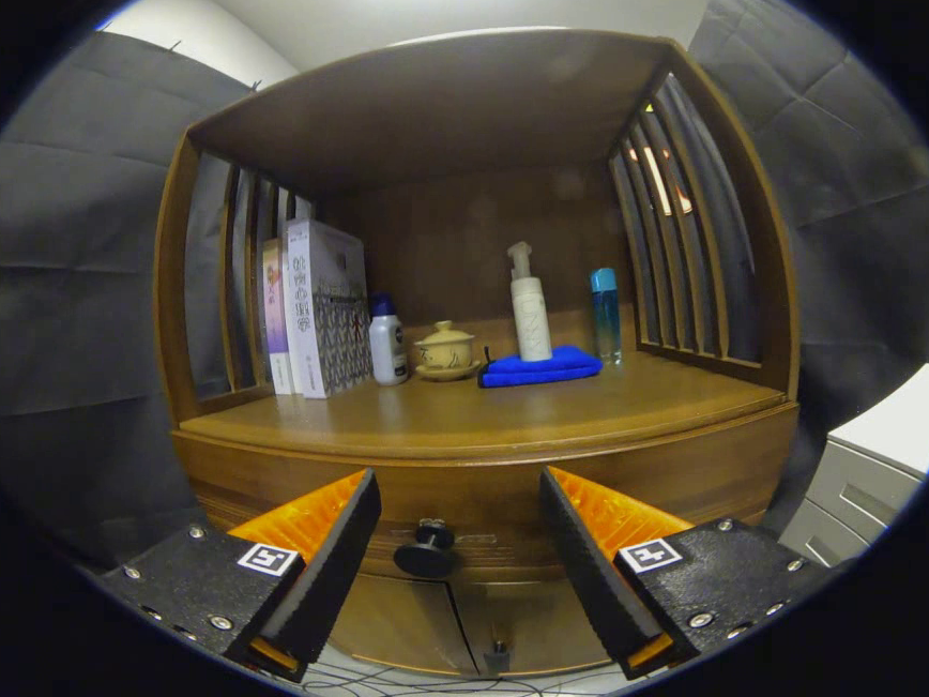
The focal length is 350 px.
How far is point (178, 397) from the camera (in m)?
0.26
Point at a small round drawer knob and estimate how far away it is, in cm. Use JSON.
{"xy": [425, 559], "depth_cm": 16.6}
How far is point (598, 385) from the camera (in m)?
0.33
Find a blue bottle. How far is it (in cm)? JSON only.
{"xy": [600, 281], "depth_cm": 44.0}
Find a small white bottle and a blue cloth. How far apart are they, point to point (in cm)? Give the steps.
Small white bottle: at (386, 331), depth ≈ 45.3 cm
Blue cloth: at (572, 363), depth ≈ 38.1 cm
Difference across the image ≈ 22.6 cm
Depth difference = 45.3 - 38.1 = 7.2 cm
Straight-line distance = √(difference across the image² + depth difference²) = √(22.6² + 7.2²) = 23.7 cm
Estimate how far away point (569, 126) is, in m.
0.39
